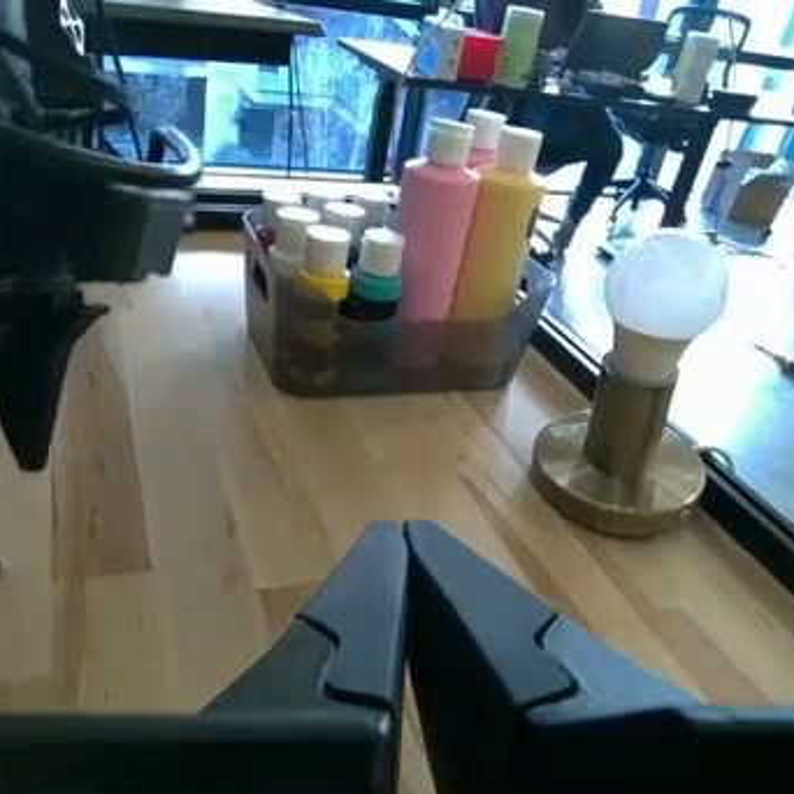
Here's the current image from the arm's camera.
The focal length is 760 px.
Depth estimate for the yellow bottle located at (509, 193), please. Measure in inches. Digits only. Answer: 18.8
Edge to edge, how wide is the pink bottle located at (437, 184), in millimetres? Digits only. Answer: 46
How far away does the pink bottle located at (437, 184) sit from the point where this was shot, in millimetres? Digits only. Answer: 465
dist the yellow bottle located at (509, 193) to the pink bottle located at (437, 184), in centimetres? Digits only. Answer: 4.9
